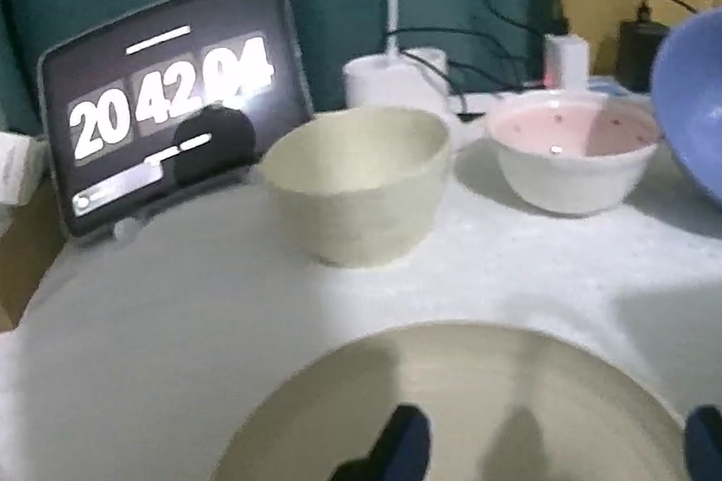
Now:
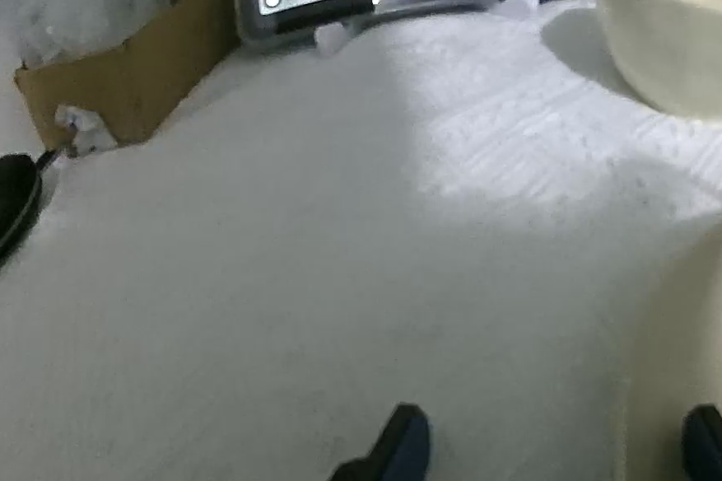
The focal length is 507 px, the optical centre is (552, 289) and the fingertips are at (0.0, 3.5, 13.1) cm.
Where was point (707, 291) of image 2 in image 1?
[280, 431]
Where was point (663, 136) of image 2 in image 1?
[328, 290]
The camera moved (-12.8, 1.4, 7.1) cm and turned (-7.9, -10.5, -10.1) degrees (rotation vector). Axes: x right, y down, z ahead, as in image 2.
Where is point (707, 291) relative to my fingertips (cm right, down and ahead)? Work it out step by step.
Same point in image 1: (280, 431)
Lens distortion: too large to triangulate
Depth by eye: about 14.1 cm
Right of the camera: about 4.5 cm
Down from the camera: about 0.1 cm
From the fingertips = (right, down, depth) - fingertips = (4.5, 0.1, 14.1) - (0.0, 3.5, 13.1) = (4.5, -3.4, 1.0) cm
Between the fingers? no
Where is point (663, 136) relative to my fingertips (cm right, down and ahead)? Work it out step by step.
Same point in image 1: (328, 290)
Lens distortion: too large to triangulate
Depth by eye: about 22.3 cm
Right of the camera: about 5.1 cm
Down from the camera: about -7.1 cm
From the fingertips = (right, down, depth) - fingertips = (5.1, -7.1, 22.3) - (0.0, 3.5, 13.1) = (5.1, -10.6, 9.2) cm
Between the fingers? no
